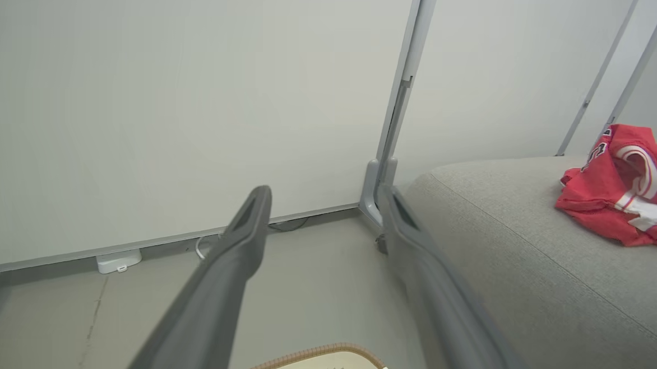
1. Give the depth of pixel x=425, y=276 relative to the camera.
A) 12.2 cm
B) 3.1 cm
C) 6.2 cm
C)
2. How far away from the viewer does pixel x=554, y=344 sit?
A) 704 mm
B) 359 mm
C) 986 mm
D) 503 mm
B)
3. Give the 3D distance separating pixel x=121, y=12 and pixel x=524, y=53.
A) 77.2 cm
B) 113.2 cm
B)
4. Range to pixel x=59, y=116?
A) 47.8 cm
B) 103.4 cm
A)
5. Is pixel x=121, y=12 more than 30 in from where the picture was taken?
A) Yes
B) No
B)
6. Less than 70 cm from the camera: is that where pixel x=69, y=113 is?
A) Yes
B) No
A)
